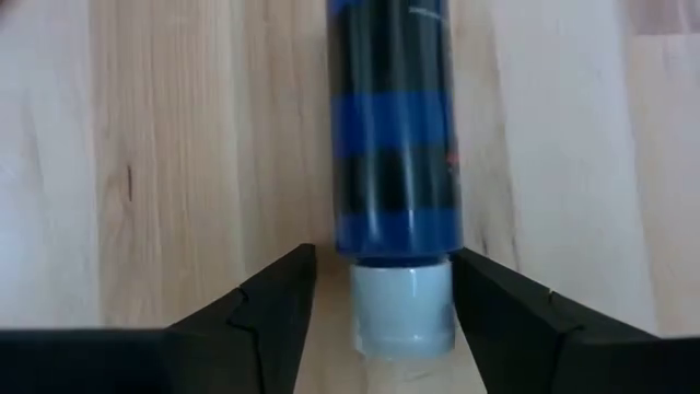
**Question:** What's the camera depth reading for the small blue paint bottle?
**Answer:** 8.2 centimetres

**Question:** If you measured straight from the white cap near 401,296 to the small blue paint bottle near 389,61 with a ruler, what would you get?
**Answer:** 5.4 centimetres

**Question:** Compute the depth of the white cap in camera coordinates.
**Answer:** 8.3 centimetres

